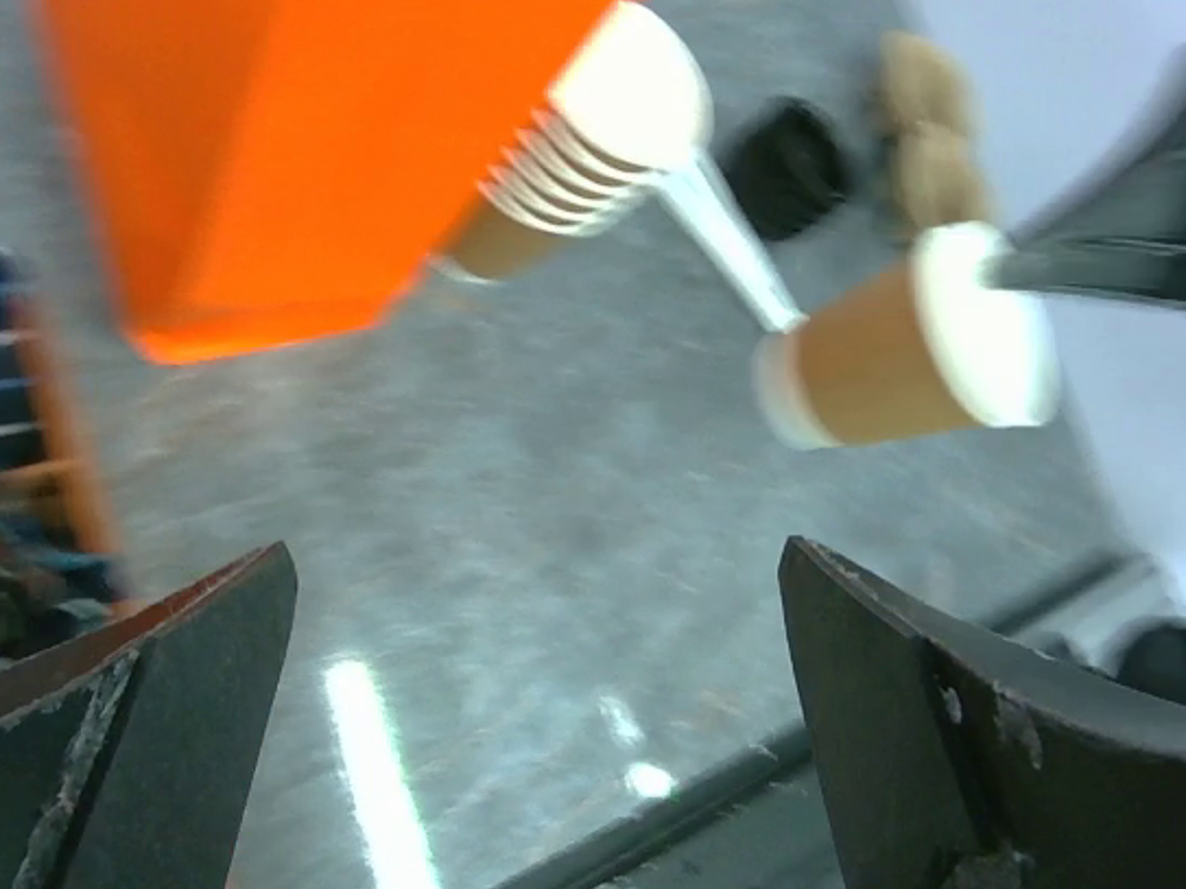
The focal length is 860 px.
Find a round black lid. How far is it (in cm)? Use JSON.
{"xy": [787, 167], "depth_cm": 58.0}
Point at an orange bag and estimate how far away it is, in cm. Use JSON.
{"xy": [337, 121], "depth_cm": 25.6}
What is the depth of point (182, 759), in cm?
10.4
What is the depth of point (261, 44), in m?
0.214
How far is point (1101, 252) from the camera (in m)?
0.357
